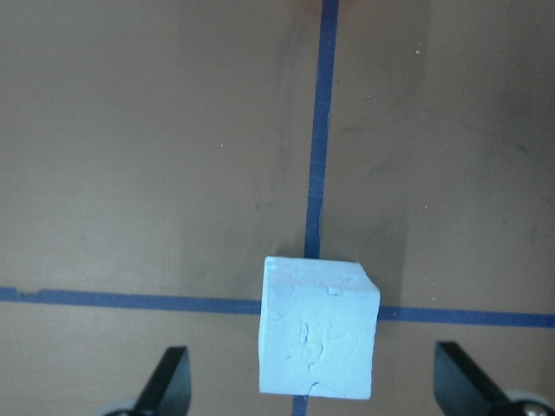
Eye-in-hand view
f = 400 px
Estimate depth: the spot at column 297, row 169.
Options: 25.4 centimeters | 41.5 centimeters
25.4 centimeters
Find the depth of the spot at column 178, row 132.
Options: 39.5 centimeters | 25.0 centimeters
25.0 centimeters
How far are the spot at column 178, row 132 and the spot at column 437, row 282 from each other?
Options: 31.7 centimeters | 19.3 centimeters
19.3 centimeters
What's the depth of the spot at column 179, row 316 in this frame?
Options: 50.1 centimeters | 26.6 centimeters
26.6 centimeters
i need the depth for the spot at column 437, row 282
Options: 26.6 centimeters | 44.6 centimeters
26.6 centimeters
In the actual world, the spot at column 489, row 174 is how far from the spot at column 297, row 169?
Options: 6.2 centimeters | 24.5 centimeters | 12.3 centimeters
12.3 centimeters
